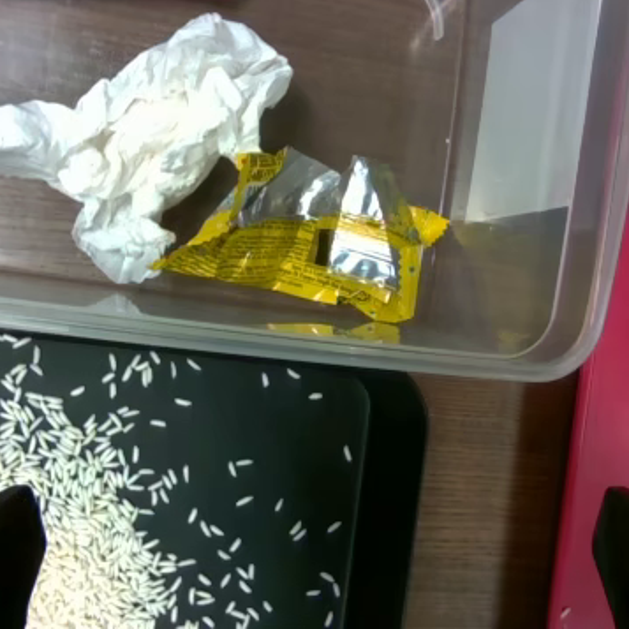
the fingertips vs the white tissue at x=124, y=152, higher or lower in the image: lower
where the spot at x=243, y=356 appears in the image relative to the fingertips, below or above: above
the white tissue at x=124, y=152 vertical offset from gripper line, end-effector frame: up by 36 mm
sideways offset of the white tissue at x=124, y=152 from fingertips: left by 67 mm
